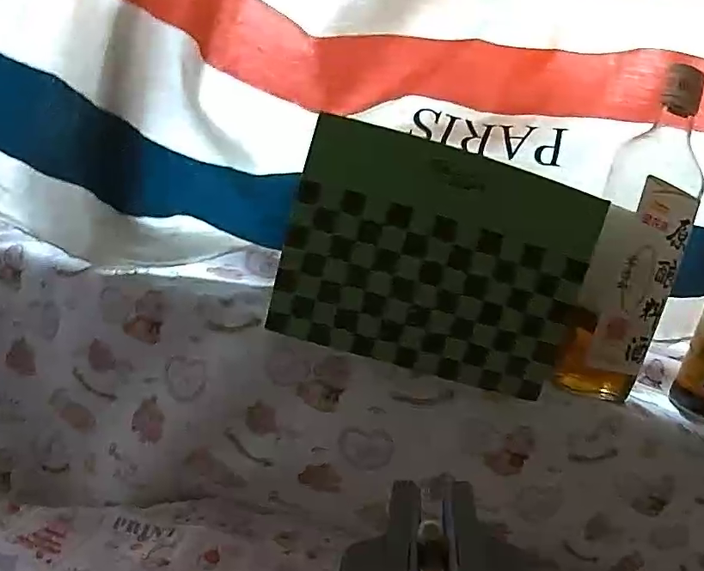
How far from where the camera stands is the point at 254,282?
371 millimetres

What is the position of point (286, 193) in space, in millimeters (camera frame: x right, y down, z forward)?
(-48, -67, 379)

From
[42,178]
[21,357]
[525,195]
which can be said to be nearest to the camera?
[525,195]

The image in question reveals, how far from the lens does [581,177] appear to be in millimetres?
371

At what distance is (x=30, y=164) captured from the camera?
1.031 feet

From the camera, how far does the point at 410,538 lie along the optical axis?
0.304ft

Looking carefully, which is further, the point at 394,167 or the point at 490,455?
the point at 490,455

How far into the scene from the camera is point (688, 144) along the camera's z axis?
31.8cm

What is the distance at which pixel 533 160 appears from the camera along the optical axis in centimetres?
38.3

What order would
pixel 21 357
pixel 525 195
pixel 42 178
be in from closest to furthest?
pixel 525 195 < pixel 42 178 < pixel 21 357

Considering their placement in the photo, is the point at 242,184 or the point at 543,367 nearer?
the point at 543,367

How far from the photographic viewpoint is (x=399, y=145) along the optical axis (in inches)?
11.21

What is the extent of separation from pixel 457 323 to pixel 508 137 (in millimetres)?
177

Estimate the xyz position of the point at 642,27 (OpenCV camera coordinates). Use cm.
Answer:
(21.8, -21.6, 33.7)

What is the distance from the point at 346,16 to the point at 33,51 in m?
0.231

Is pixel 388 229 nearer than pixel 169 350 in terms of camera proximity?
Yes

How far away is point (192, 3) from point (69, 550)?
36.9cm

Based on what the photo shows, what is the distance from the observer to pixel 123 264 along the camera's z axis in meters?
0.353

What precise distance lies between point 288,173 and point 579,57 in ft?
0.813

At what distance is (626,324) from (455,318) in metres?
0.131

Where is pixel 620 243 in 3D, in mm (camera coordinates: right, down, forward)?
(176, -32, 319)

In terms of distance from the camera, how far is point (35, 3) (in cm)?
29.4

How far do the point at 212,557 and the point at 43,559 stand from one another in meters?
0.118
